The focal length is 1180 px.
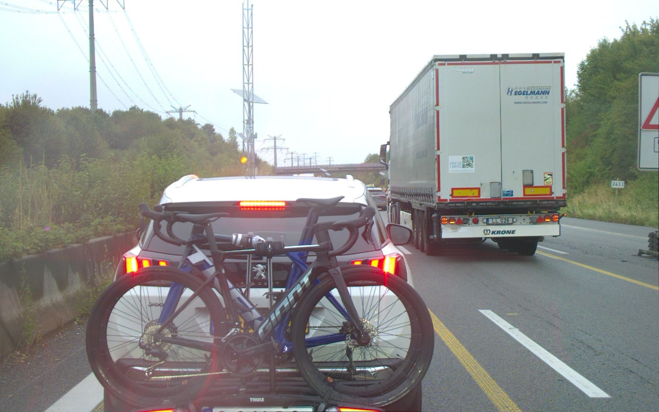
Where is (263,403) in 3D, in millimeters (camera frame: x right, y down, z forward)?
(-307, 956, 5601)

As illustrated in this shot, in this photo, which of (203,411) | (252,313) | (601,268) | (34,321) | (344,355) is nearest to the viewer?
(203,411)

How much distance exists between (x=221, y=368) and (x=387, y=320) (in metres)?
1.08

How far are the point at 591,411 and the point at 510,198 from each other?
14.8 meters

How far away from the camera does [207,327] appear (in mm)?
6186

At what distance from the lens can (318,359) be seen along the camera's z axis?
243 inches

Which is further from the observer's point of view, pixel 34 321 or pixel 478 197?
pixel 478 197

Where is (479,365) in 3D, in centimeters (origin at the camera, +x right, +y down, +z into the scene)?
(131, 140, 1010)

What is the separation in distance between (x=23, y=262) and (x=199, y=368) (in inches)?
207

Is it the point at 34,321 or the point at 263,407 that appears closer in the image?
the point at 263,407

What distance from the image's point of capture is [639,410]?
814 cm

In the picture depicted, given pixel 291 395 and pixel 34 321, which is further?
pixel 34 321

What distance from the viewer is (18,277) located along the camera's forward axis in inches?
423

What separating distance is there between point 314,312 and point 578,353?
6.02 m

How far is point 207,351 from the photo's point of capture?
6133 millimetres

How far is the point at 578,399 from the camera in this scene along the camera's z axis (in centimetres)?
843

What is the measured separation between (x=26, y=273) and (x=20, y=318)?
1.73 feet

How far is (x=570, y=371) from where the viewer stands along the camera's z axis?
9789 millimetres

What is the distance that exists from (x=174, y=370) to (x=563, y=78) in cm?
1753

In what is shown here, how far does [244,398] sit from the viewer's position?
19.4ft

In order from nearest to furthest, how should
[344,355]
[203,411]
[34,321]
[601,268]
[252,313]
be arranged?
[203,411] < [252,313] < [344,355] < [34,321] < [601,268]

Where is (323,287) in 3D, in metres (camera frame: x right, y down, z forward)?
(-0.02, 0.40, 5.60)

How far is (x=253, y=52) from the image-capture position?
65037mm
